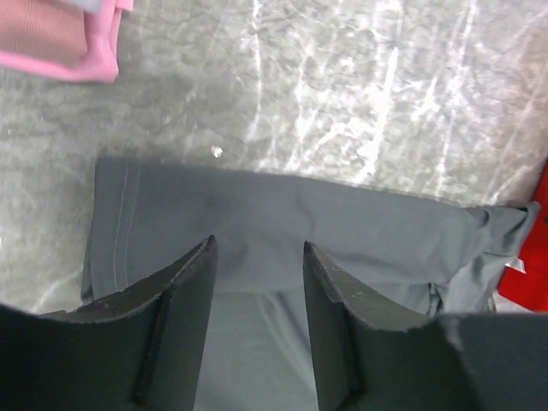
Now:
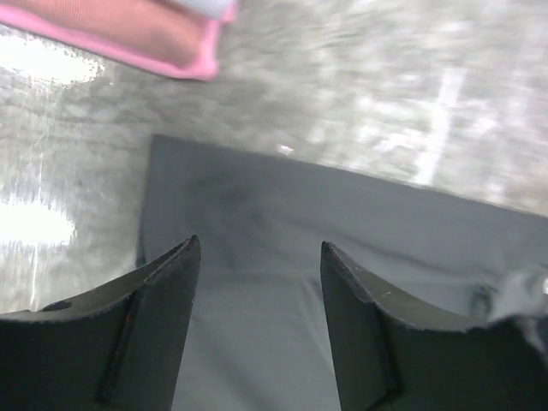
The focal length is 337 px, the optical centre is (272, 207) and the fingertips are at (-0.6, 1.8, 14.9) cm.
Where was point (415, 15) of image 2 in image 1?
out of view
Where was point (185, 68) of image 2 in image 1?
[76, 68]
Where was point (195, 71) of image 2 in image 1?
[93, 71]
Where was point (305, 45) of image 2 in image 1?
[227, 33]
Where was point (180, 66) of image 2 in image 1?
[69, 66]
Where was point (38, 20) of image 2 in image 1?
out of view
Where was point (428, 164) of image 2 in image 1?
[373, 151]
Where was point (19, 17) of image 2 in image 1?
out of view
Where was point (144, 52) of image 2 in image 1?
[17, 52]
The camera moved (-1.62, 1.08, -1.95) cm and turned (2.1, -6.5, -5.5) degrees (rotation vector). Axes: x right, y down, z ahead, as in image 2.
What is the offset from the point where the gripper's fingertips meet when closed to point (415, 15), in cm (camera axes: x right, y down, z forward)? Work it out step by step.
In image 1: out of view, so can't triangulate
Estimated depth ≈ 24.8 cm
Right of the camera ≈ 10.7 cm
Down from the camera ≈ -14.4 cm
Offset = (right, down, depth) − fingertips = (10.7, -14.4, 24.8) − (-0.6, 1.8, 14.9) = (11.3, -16.2, 9.9) cm
Is that point where the fingertips would close? no
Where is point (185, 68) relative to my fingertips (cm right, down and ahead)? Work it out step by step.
In image 1: (76, 68)
Lens distortion: small
Without the rotation = (76, 68) rotated by (-2.1, 6.5, 5.5) degrees = (139, 74)
Parallax in x = 139 − 185 = -46 px
Pixels from centre = 139 − 272 = -133 px
Depth = (focal length × move right − pixels from centre × move ahead) / parallax = (337 × (-1.62) − (-133) × (-1.95)) / (-46) = (-545.94 − 259.35) / (-46) = -805.29 / (-46) = 17.5 cm
Right of the camera = (x − centre x) × depth / focal length = (185 − 272) × 17.5 / 337 = -4.5 cm
Down from the camera = (y − centre y) × depth / focal length = (68 − 207) × 17.5 / 337 = -7.2 cm
Offset = (right, down, depth) − fingertips = (-4.5, -7.2, 17.5) − (-0.6, 1.8, 14.9) = (-3.9, -9.0, 2.6) cm
Is that point where the fingertips would close? no
